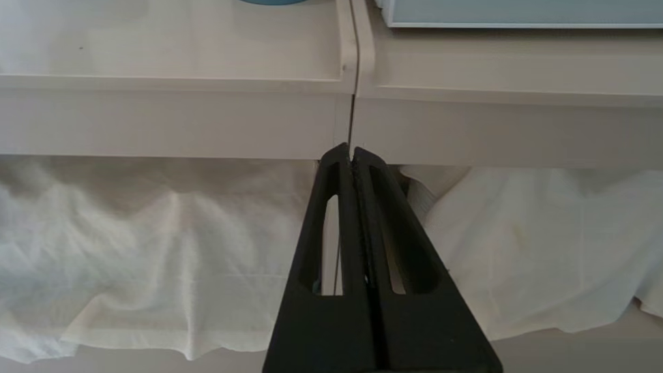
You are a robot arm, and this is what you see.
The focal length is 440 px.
The z-distance from the camera to the point at (452, 56) is 47.1 cm.
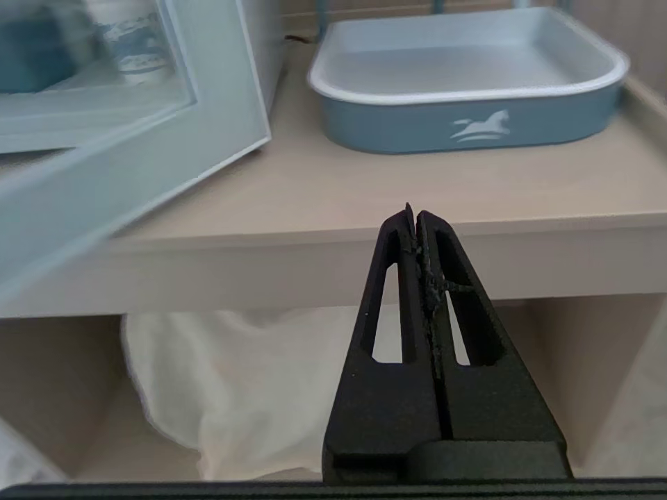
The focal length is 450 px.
The z-distance from the camera to the tray at (472, 104) is 41.4 cm.
